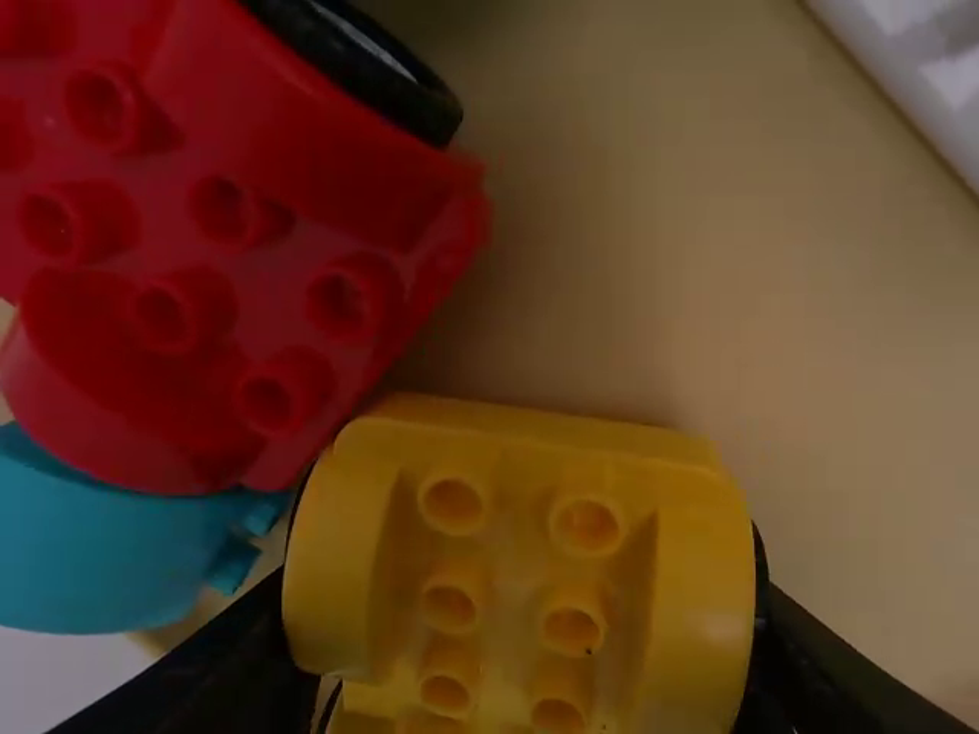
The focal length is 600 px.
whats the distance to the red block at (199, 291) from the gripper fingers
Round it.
I estimate 0.06 m.
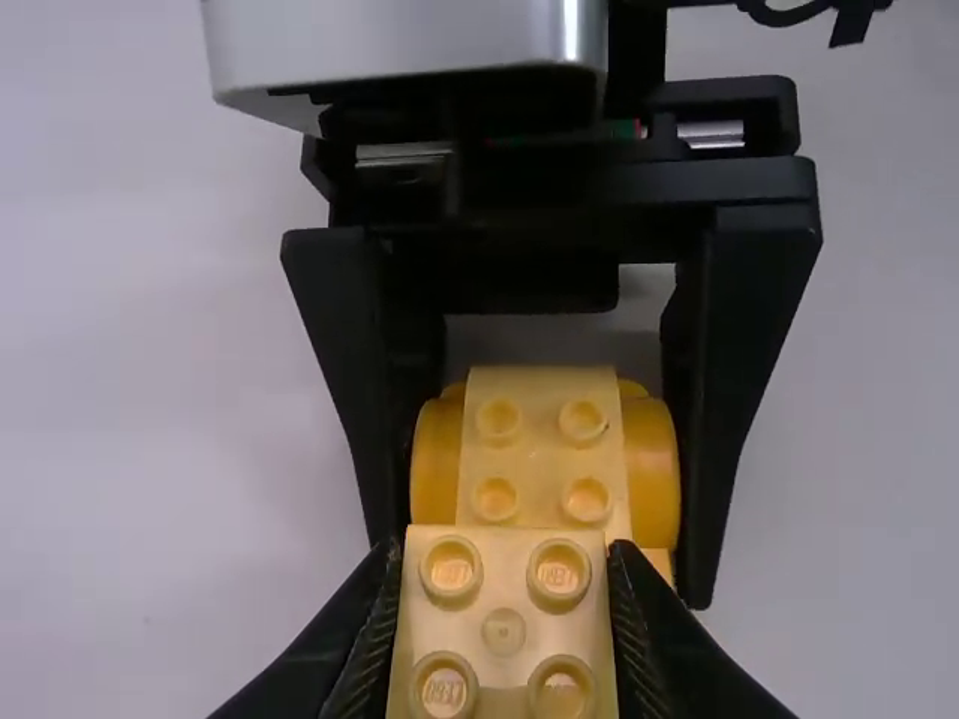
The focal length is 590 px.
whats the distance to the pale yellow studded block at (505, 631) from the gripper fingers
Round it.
I estimate 0.01 m.
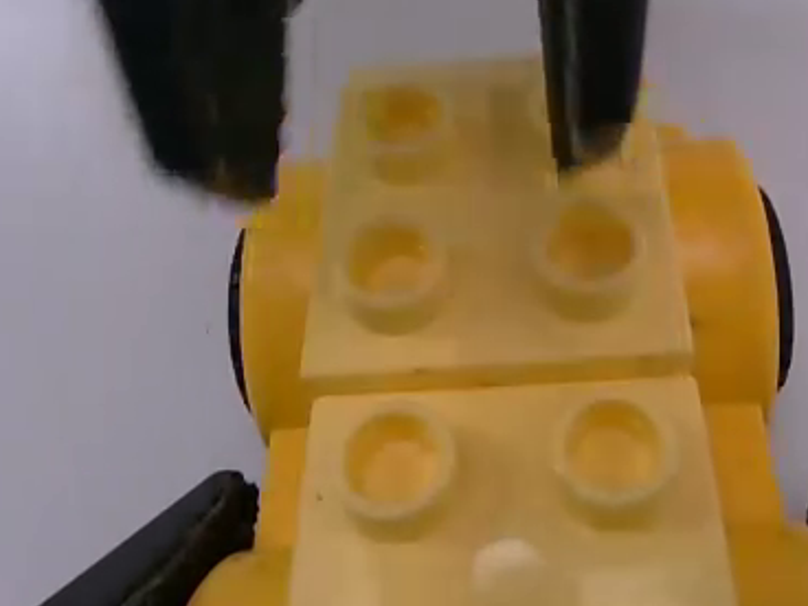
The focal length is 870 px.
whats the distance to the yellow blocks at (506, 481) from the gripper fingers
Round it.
I estimate 0.03 m.
